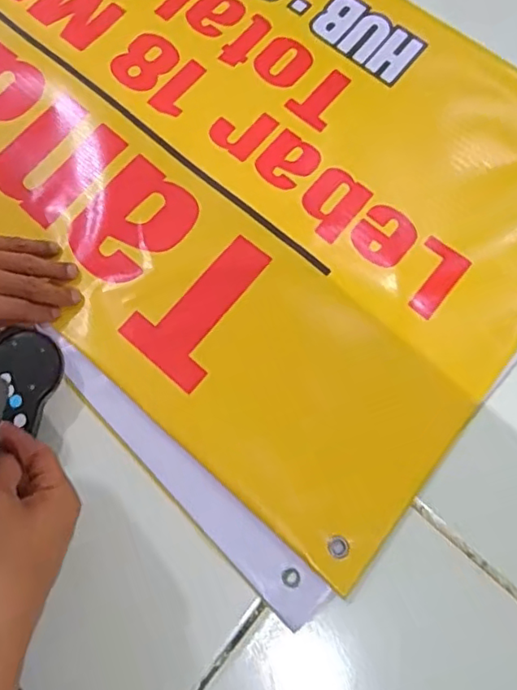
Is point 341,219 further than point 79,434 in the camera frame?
Yes

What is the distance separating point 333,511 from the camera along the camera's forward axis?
495 millimetres

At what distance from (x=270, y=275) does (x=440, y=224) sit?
16.7 centimetres

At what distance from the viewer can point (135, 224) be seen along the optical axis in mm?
509

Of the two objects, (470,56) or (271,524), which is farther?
(470,56)

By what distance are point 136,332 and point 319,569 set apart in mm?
232

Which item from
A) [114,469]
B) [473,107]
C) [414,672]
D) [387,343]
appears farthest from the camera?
[414,672]

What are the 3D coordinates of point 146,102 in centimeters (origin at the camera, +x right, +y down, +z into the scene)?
(-11.0, -24.2, 53.0)

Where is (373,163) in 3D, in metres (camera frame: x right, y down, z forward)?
(0.107, -0.177, 0.553)

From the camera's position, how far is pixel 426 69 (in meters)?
0.579

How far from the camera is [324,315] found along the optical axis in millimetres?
518

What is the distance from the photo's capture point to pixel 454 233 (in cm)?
55.3

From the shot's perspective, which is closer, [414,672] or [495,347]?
[495,347]

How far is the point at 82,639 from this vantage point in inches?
17.95

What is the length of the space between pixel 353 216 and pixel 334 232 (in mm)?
25

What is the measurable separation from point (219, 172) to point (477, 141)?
24.7 cm

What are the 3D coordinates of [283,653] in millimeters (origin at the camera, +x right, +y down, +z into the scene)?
(18, 332, 719)

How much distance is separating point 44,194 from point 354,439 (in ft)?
1.140

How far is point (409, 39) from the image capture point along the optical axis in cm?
58.5

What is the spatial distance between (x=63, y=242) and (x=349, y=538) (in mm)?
340

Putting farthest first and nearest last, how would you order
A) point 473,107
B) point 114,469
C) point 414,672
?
point 414,672 → point 473,107 → point 114,469

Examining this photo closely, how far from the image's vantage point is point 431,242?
0.549 metres

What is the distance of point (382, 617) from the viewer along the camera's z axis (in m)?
0.716
